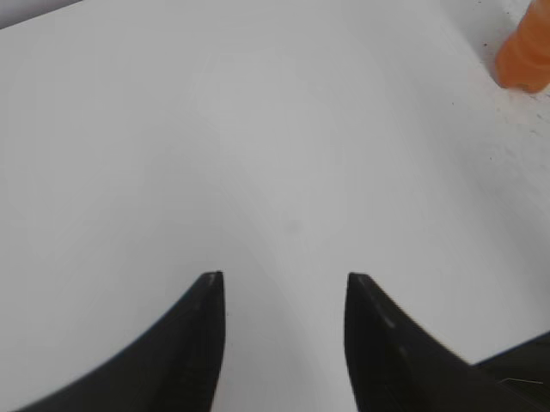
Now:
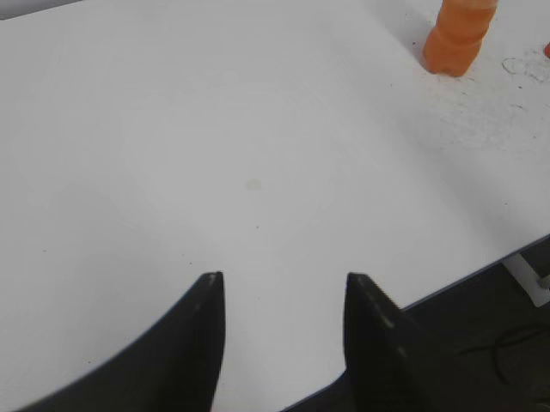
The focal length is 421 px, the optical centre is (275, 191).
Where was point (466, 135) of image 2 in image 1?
[534, 173]
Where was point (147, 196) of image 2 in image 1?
[190, 237]
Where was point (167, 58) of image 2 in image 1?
[206, 65]
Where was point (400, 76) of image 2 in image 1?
[464, 92]
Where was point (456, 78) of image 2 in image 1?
[532, 95]
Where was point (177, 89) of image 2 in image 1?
[217, 106]
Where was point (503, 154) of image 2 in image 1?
out of view
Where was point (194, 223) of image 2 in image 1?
[236, 270]
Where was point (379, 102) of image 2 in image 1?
[437, 127]
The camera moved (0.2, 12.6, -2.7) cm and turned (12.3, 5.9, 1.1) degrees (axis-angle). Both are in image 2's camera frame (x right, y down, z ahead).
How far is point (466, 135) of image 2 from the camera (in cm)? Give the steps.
Same point in image 1: (534, 173)
Lens distortion: small
Corrected for the turn = (534, 173) rotated by (-12.3, -5.9, -1.1) degrees = (481, 258)
Disparity in y = 258 - 135 = 123 px
Pixels from centre = 258 - 191 = 67 px
Depth = (focal length · move down - pixels from centre · move ahead) / disparity = (421 · 12.6 - 67 · (-2.7)) / 123 = (5304.6 - (-180.9)) / 123 = 5485.5 / 123 = 44.6 cm
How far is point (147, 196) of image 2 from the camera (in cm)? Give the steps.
Same point in image 1: (190, 237)
Lens distortion: small
Corrected for the turn = (190, 237) rotated by (-12.3, -5.9, -1.1) degrees = (140, 337)
Disparity in y = 337 - 196 = 141 px
Pixels from centre = 337 - 191 = 146 px
Depth = (focal length · move down - pixels from centre · move ahead) / disparity = (421 · 12.6 - 146 · (-2.7)) / 141 = (5304.6 - (-394.2)) / 141 = 5698.8 / 141 = 40.4 cm
